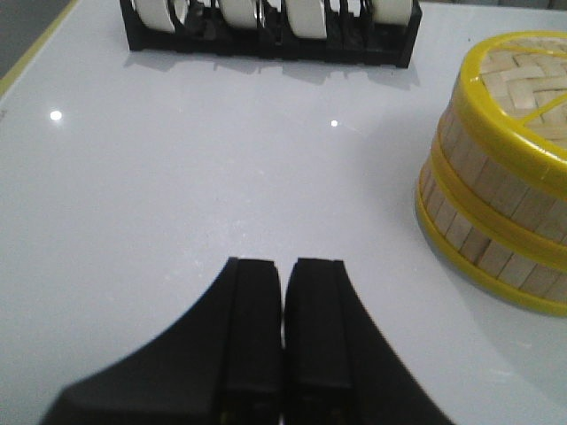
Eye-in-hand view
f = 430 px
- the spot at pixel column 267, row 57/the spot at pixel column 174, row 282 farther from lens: the spot at pixel column 267, row 57
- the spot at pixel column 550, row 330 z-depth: 35.5cm
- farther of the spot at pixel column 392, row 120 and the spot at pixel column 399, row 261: the spot at pixel column 392, row 120
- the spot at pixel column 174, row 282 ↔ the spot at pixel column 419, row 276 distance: 21.3cm
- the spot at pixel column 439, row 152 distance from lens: 39.1cm
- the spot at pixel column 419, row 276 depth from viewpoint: 38.5cm
